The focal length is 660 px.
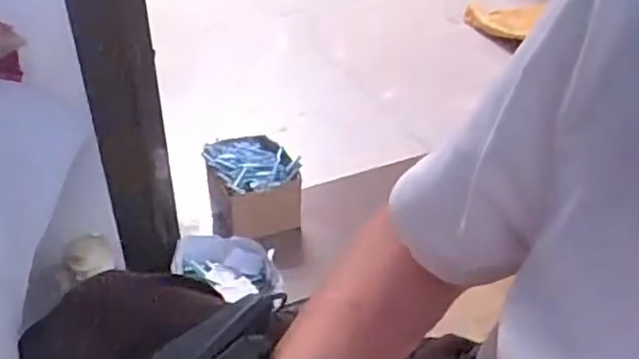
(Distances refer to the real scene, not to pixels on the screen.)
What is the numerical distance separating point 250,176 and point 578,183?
95.4 centimetres

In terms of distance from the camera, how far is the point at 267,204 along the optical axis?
1.196m

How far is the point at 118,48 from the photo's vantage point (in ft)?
3.197

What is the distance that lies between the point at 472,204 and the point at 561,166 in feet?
0.236

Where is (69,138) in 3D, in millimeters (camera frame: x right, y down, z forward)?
(-313, -51, 822)

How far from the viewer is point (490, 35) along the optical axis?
5.787 ft

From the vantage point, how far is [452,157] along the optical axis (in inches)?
13.60

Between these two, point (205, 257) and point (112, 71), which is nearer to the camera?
point (112, 71)

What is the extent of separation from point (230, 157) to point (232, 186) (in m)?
0.070

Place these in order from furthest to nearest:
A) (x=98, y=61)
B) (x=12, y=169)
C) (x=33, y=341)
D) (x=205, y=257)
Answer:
(x=205, y=257) → (x=98, y=61) → (x=12, y=169) → (x=33, y=341)

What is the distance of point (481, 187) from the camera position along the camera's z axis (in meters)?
0.323

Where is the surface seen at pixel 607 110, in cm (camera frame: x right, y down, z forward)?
(11.1, -2.6, 25.4)

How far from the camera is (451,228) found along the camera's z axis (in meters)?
0.348

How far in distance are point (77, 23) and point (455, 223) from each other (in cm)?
71.5

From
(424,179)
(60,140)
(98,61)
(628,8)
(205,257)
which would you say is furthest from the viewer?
(205,257)

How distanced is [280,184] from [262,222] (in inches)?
3.26

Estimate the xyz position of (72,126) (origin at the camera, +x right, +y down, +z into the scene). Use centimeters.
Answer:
(-31.3, -6.7, 82.9)

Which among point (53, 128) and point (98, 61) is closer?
point (53, 128)

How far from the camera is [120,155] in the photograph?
1.005 meters

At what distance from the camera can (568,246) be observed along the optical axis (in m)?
0.266

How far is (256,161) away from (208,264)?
8.57 inches

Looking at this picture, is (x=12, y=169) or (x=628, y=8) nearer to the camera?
(x=628, y=8)

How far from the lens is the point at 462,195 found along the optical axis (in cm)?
33.6
